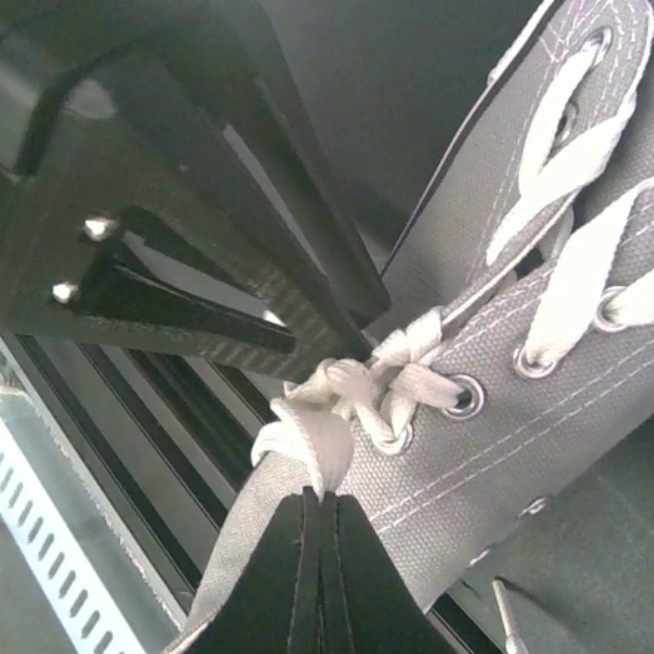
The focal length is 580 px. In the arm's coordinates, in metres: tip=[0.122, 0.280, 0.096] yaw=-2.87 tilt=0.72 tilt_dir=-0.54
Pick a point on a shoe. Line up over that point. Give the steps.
Shoe: pixel (592, 249)
Going straight down, the gripper lands at: (396, 486)
Offset right in the picture ≈ 0.038 m
Offset up in the picture ≈ 0.047 m
Picture right, in the arm's axes = (cos(yaw), sin(yaw)) = (cos(-2.87), sin(-2.87)) = (-0.963, -0.268)
Picture up, in the arm's axes = (-sin(yaw), cos(yaw)) = (0.268, -0.963)
Move = offset right · picture right + offset up · picture up = 0.038 · (-0.963, -0.268) + 0.047 · (0.268, -0.963) = (-0.024, -0.055) m
Target = tip + move = (0.122, 0.280) + (-0.024, -0.055) = (0.098, 0.225) m
Distance to move = √((-0.024)² + (-0.055)²) = 0.060 m
Lined up before the move (within 0.02 m)? 0.060 ≥ 0.02, so no
